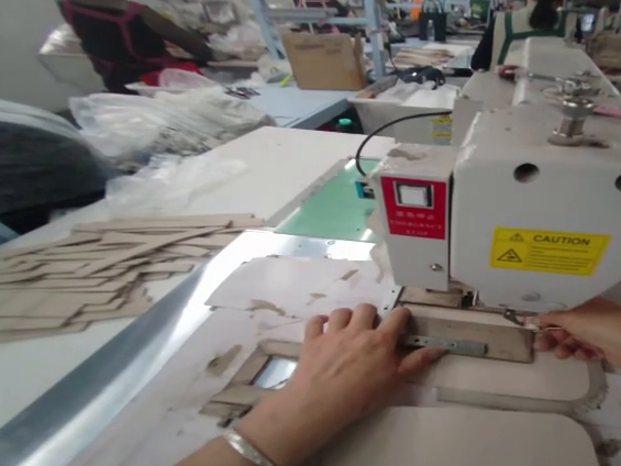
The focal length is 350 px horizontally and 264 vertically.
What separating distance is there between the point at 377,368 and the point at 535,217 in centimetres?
19.7

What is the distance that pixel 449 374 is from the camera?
284mm

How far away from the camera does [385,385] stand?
260mm

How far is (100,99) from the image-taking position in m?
1.29

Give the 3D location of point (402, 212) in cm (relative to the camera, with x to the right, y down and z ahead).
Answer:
(5.1, -1.6, 20.3)

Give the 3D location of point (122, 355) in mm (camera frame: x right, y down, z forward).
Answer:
(-190, 181, 472)

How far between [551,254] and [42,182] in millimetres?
967

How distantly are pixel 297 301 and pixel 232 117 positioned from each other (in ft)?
3.07

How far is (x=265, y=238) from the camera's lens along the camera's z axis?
1.886 ft

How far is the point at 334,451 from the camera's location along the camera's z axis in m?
0.24

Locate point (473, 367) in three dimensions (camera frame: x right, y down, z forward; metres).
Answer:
(0.141, 0.164, 0.280)

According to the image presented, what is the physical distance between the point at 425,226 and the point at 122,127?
1.00m

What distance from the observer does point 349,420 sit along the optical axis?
0.24m

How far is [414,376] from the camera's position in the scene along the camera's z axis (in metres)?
0.29

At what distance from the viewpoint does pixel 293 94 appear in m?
1.78

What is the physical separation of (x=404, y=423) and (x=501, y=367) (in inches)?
4.24

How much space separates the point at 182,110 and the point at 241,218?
619mm

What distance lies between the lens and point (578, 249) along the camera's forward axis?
0.16 meters
